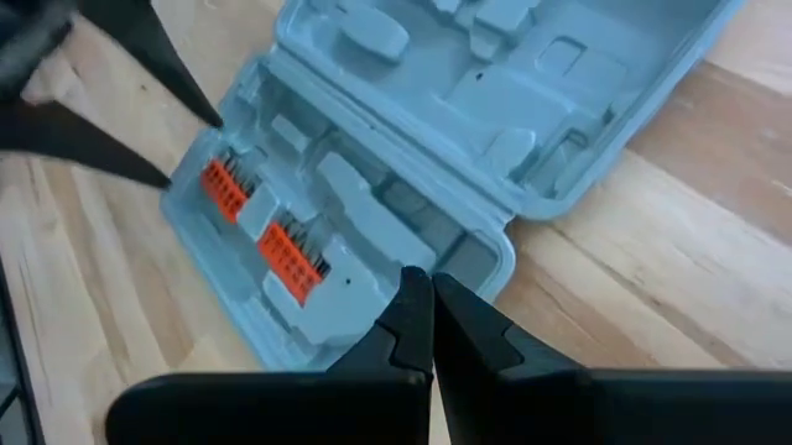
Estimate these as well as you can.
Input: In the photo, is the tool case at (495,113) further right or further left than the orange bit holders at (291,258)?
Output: right
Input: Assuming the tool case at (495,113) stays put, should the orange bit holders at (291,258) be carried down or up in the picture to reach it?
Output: up
